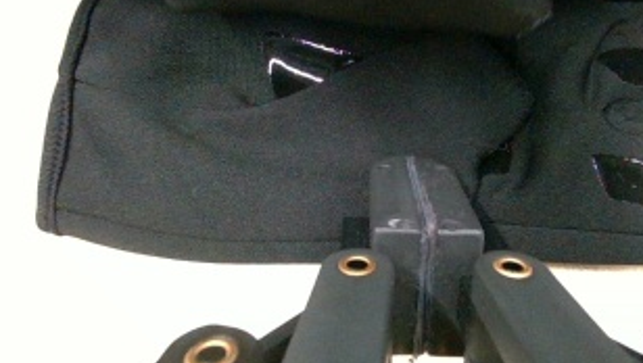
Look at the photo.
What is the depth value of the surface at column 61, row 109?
Around 0.135 m.

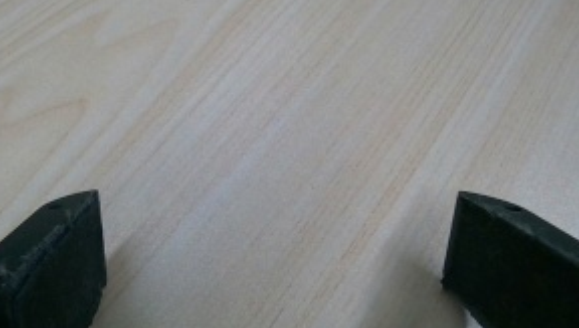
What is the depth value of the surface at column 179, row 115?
Around 0.126 m.

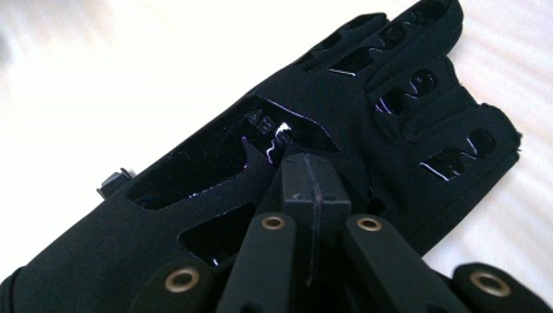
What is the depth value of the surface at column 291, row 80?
Around 0.124 m.

